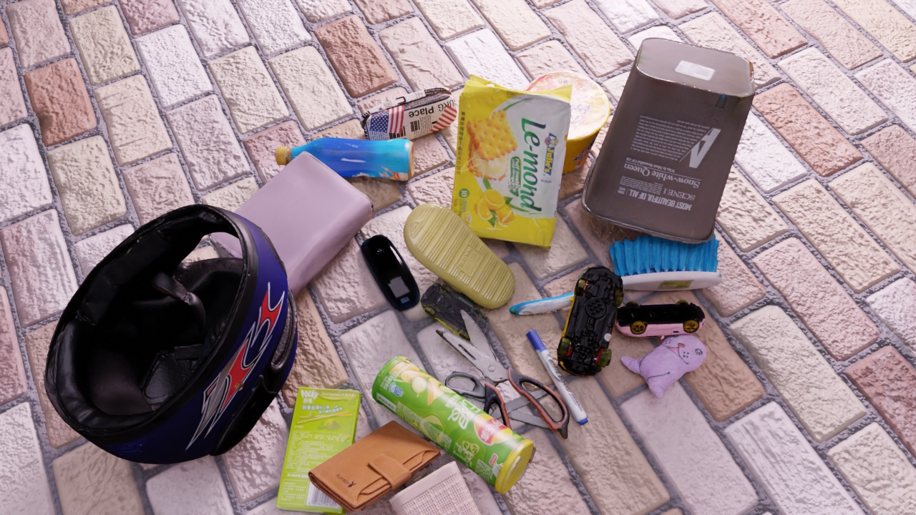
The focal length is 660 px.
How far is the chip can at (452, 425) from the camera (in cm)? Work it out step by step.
Edges: (377, 373), (524, 471)
True span parallel to the image plane ~ 22.3 cm
Span in pixels = sqrt((524 - 377)**2 + (471 - 373)**2) = 177 px
Distance from the camera = focal length * true span / span in pixels = 660 * 22.3 / 177 = 83.2 cm
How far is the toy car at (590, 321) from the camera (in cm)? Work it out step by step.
Edges: (607, 268), (576, 375)
True span parallel to the image plane ~ 15.5 cm
Span in pixels = sqrt((607 - 576)**2 + (375 - 268)**2) = 111 px
Distance from the camera = focal length * true span / span in pixels = 660 * 15.5 / 111 = 92.2 cm
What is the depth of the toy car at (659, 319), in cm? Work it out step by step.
Edges: (615, 320), (704, 317)
True span parallel to the image plane ~ 12.5 cm
Span in pixels = sqrt((704 - 615)**2 + (320 - 317)**2) = 89 px
Distance from the camera = focal length * true span / span in pixels = 660 * 12.5 / 89 = 92.7 cm
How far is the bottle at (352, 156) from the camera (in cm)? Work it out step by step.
Edges: (275, 156), (413, 160)
True span parallel to the image plane ~ 22.0 cm
Span in pixels = sqrt((413 - 275)**2 + (160 - 156)**2) = 138 px
Distance from the camera = focal length * true span / span in pixels = 660 * 22.0 / 138 = 105.2 cm
